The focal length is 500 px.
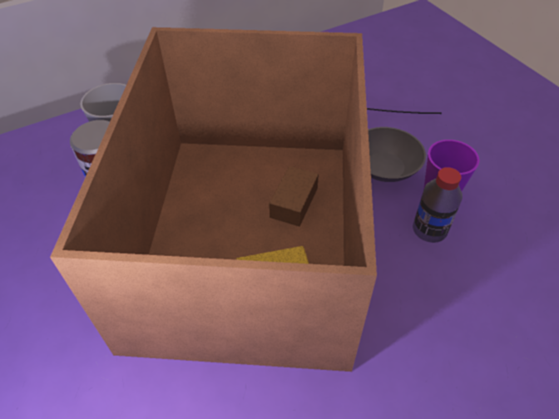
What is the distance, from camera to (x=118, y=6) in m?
1.008

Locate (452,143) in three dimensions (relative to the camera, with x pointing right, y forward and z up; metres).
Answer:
(0.260, 0.752, 0.100)

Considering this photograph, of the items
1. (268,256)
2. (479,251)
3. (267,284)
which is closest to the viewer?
(267,284)

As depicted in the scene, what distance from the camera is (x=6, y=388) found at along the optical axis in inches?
23.77

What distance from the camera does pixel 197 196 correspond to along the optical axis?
796 mm

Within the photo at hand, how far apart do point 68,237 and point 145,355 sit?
215mm

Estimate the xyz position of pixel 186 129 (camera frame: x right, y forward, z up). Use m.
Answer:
(-0.158, 0.850, 0.137)

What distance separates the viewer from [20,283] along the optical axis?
2.294 ft

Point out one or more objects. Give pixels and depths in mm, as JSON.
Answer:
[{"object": "box", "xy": [294, 196], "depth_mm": 747}, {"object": "bottle", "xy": [438, 206], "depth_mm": 677}, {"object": "bowl", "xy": [394, 154], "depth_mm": 850}]

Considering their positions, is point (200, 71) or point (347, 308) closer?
point (347, 308)

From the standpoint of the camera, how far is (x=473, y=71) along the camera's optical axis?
1008mm

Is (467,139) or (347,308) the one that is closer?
(347,308)

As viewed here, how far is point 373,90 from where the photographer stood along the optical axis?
3.191 feet

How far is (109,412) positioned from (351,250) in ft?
1.130

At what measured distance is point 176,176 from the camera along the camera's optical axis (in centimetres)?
82.5

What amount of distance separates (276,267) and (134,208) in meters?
0.283

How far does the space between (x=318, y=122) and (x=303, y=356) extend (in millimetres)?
392

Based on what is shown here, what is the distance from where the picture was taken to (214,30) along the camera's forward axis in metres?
0.708
